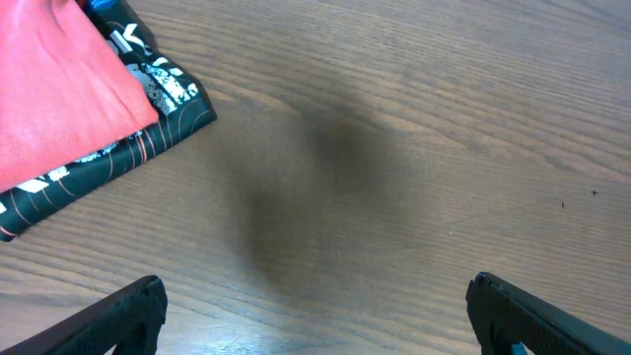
Tell me how far into the scene the spot at pixel x=13, y=156 sits, measured from the camera.
193mm
checking depth order, the spot at pixel x=565, y=208 or the spot at pixel x=357, y=317 nearer the camera?
the spot at pixel x=357, y=317
Which of the spot at pixel x=496, y=155 or the spot at pixel x=554, y=311 is the shorter distance from the camera?
the spot at pixel x=554, y=311
Depth to the spot at pixel x=455, y=260, please.
269mm
I'd like the distance from the camera to the spot at pixel x=522, y=198.
294mm
Let me check the distance from the spot at pixel x=496, y=155 to the spot at pixel x=455, y=260.
113mm
